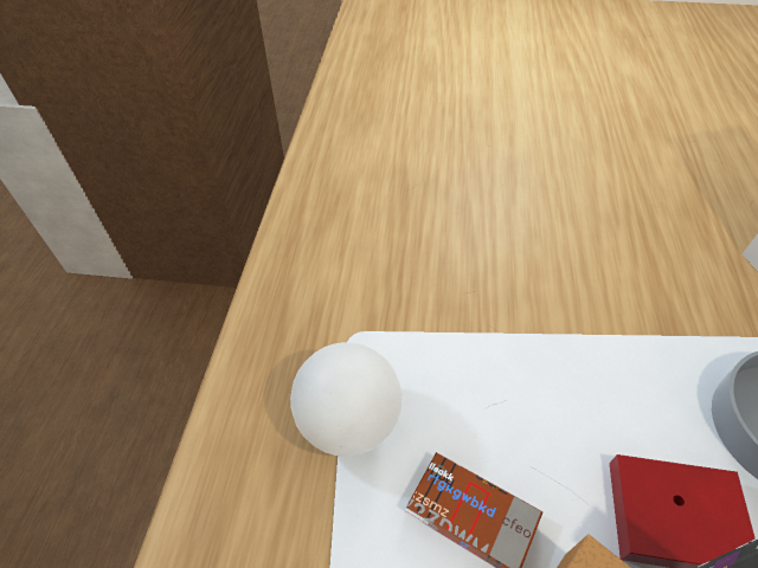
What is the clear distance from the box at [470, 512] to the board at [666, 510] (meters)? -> 0.04 m
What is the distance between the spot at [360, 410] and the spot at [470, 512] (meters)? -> 0.09 m
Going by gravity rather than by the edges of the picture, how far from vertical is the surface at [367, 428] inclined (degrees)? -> 26 degrees
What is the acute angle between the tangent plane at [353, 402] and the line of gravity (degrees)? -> 56 degrees
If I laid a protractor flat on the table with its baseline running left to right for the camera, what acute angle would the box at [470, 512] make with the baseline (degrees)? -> 31 degrees
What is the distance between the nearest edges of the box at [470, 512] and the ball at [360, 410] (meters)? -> 0.03 m
